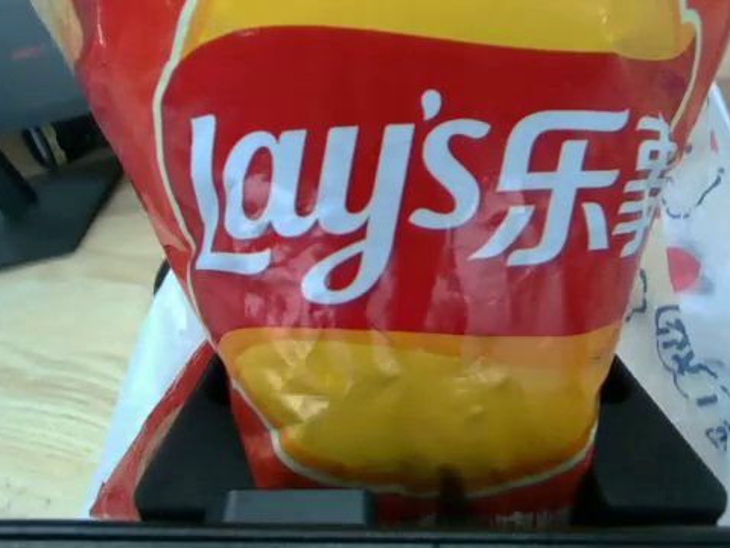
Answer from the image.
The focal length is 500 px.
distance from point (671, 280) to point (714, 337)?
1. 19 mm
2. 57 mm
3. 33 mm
3.
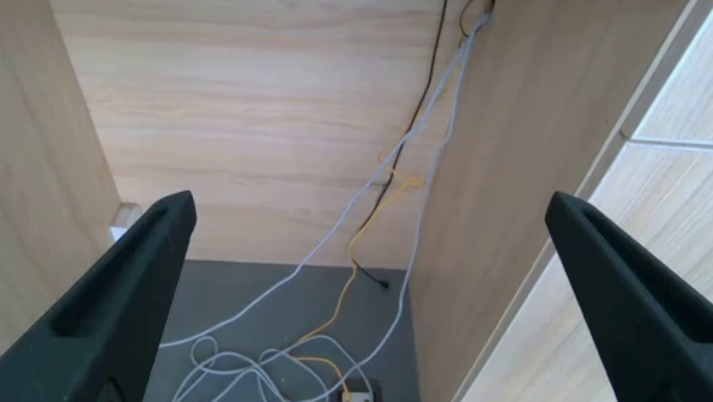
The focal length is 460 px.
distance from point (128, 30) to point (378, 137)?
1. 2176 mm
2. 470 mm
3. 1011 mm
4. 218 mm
2.
